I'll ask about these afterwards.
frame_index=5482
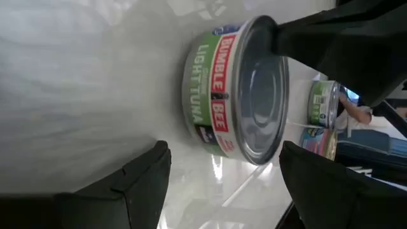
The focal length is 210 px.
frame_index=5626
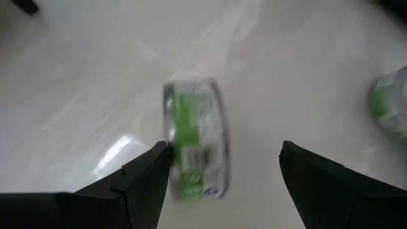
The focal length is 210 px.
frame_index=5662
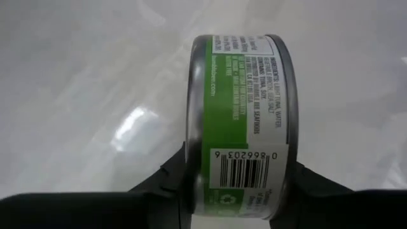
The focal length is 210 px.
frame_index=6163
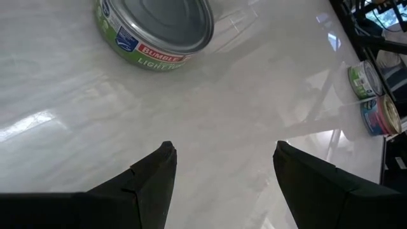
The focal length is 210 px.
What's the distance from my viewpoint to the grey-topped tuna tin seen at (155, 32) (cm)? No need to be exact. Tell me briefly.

Close to 14cm.

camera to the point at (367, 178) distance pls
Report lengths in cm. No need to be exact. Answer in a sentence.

That's 37cm.

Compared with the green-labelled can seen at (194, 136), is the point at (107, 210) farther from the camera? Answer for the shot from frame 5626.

no

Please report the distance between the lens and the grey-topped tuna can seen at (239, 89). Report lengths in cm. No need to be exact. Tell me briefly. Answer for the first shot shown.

9cm.

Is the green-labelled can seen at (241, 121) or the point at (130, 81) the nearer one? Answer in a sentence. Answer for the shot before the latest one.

The green-labelled can seen at (241, 121) is the nearer one.

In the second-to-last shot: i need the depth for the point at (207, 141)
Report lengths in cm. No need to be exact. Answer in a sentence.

Its depth is about 7cm.

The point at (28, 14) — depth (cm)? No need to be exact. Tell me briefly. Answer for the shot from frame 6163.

13cm.

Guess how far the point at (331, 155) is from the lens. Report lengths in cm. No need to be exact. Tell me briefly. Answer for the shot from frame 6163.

About 31cm from the camera.

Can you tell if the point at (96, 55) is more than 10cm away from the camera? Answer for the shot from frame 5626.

yes

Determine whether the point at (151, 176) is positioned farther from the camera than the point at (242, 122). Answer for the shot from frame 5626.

no

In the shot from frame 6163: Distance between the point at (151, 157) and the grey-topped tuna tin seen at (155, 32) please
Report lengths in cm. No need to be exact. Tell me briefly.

Best guess: 9cm.

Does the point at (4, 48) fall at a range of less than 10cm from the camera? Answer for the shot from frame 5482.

yes

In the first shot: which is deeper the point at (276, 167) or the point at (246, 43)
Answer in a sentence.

My answer is the point at (276, 167).

